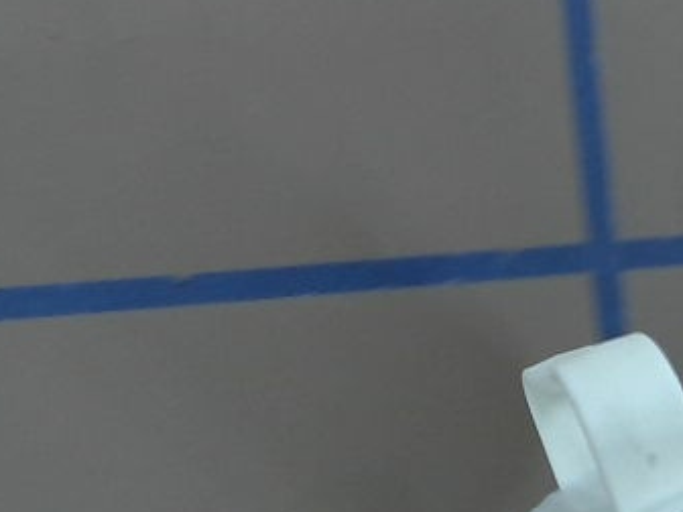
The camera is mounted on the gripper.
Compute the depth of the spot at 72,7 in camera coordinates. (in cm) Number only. 31
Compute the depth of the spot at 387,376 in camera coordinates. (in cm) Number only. 30
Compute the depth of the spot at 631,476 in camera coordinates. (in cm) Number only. 18
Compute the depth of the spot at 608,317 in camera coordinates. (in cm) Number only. 30
